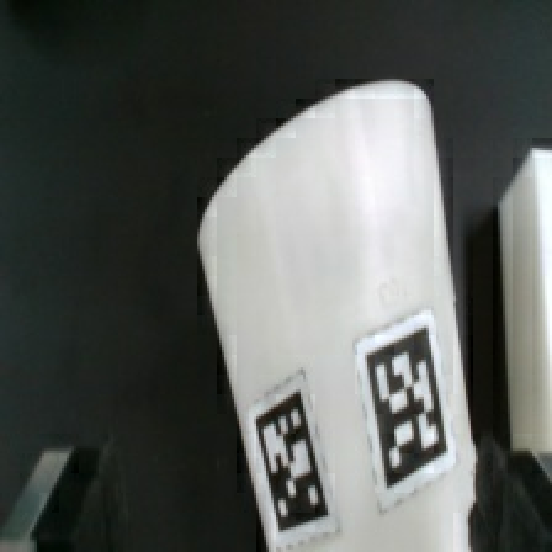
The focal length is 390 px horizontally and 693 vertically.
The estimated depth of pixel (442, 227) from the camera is 5 in.
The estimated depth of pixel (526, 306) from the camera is 6 in.
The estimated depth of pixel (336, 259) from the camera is 4 in.
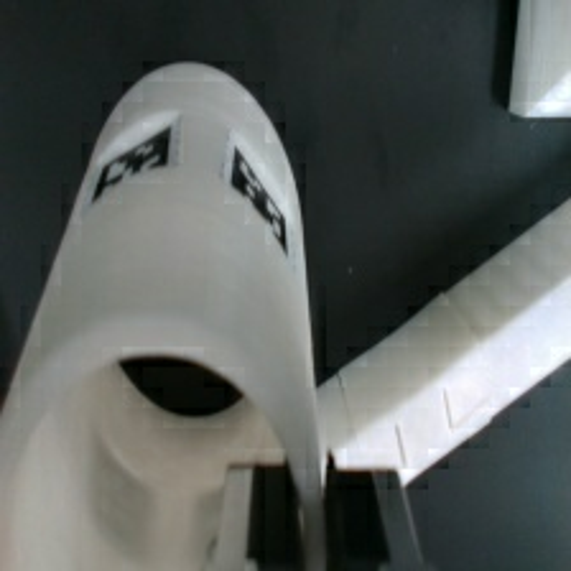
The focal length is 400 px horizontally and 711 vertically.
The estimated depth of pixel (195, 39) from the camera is 6 in.
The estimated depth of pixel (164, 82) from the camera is 4 in.
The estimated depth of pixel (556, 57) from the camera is 6 in.
